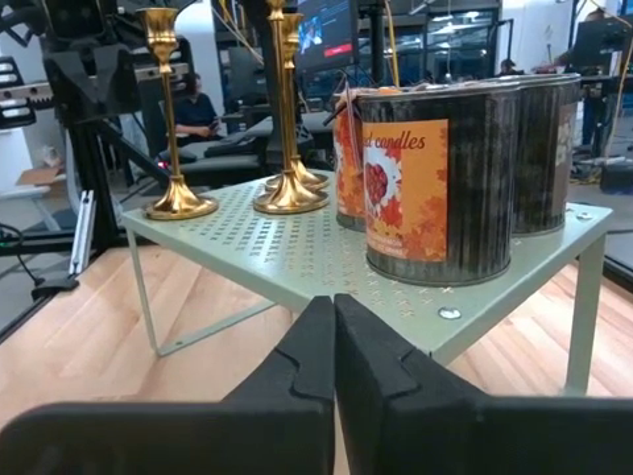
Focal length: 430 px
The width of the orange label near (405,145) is 3.7 centimetres.
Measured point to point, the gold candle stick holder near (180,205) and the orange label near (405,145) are 24.1 centimetres apart.
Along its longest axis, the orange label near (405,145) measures 5.7 centimetres.
